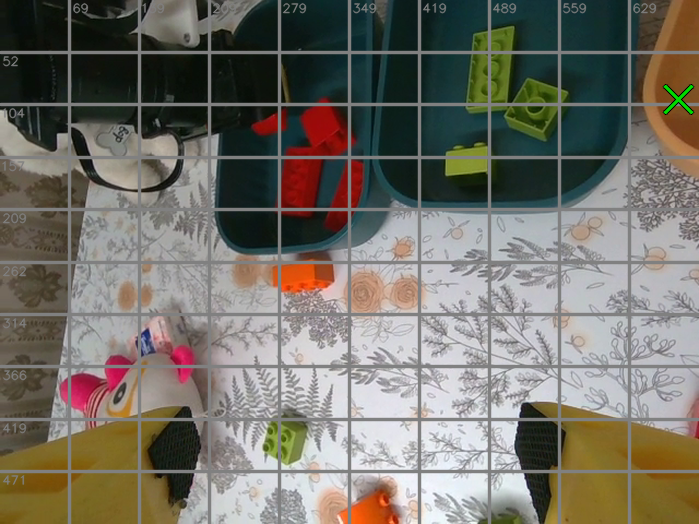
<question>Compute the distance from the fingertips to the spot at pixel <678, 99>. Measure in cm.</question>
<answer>The fingertips are 31.3 cm from the spot at pixel <678, 99>.</answer>
